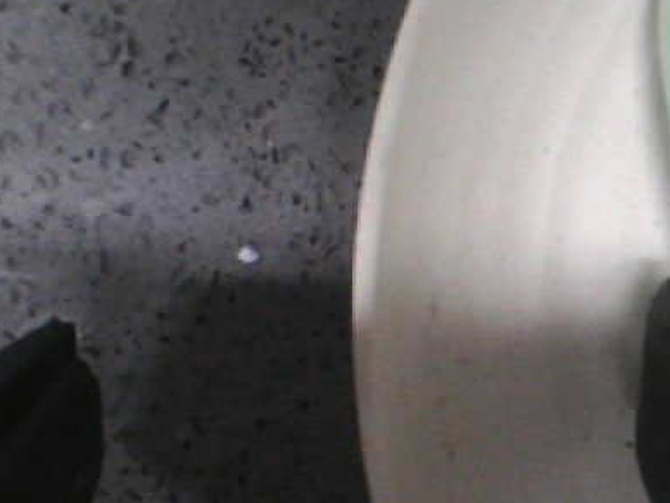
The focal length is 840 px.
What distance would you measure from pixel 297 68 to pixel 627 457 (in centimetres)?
8.1

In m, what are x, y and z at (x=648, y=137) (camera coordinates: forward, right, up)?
(0.130, 0.050, 0.018)

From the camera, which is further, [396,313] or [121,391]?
[121,391]

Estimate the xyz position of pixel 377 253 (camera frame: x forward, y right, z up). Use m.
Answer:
(0.107, 0.005, 0.000)

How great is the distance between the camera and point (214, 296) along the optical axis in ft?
0.447

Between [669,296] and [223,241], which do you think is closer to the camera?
[669,296]

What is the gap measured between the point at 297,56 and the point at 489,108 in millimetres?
34

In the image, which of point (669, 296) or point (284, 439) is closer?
point (669, 296)

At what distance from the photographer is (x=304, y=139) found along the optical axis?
0.444ft

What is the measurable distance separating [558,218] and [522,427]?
3.2 centimetres

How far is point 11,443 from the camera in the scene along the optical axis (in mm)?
87

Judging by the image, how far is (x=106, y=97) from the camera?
0.135 metres

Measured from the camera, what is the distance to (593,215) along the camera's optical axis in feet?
0.429

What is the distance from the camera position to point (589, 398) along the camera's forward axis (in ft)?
0.435

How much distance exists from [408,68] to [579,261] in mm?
46

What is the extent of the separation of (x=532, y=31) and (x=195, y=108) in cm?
5.4

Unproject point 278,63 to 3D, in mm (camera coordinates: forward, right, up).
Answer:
(135, -9, 30)

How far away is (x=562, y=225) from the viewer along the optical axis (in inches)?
5.10

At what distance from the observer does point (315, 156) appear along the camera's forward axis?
136 mm

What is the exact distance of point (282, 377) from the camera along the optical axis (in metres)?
0.137
